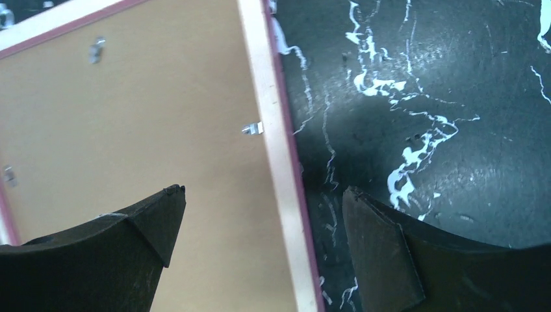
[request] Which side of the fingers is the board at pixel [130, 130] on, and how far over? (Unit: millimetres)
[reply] It comes to 116 mm to the left.
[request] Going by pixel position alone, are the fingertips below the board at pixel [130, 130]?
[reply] Yes.
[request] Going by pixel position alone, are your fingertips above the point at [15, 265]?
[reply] Yes.
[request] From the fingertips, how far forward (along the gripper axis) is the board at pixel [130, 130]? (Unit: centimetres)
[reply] Approximately 9.3 cm.
